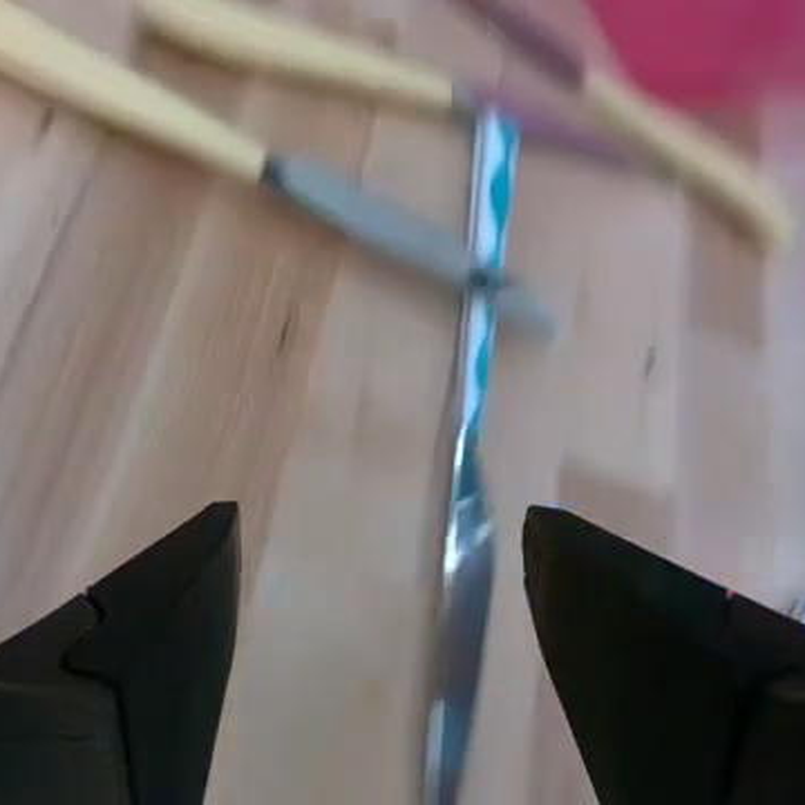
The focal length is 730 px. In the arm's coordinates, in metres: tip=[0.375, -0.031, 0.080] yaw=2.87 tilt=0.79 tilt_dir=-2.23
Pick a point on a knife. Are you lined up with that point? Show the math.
Knife: at (3, 36)
Where the gripper would land, going straight down: (240, 597)
Gap right in the image ≈ -0.077 m
Gap up in the image ≈ 0.154 m
Image right, in the arm's axes = (cos(yaw), sin(yaw)) = (cos(2.87), sin(2.87)) = (-0.963, 0.268)
Image up, in the arm's axes = (-sin(yaw), cos(yaw)) = (-0.268, -0.963)
Move = gap right × image right + gap up × image up = -0.077 × (-0.963, 0.268) + 0.154 × (-0.268, -0.963) = (0.033, -0.169) m
New position = tip + move = (0.375, -0.031) + (0.033, -0.169) = (0.408, -0.200) m
Distance to move = √(0.033² + (-0.169)²) = 0.172 m
Lined up (within 0.02 m)? 0.172 ≥ 0.02, so no
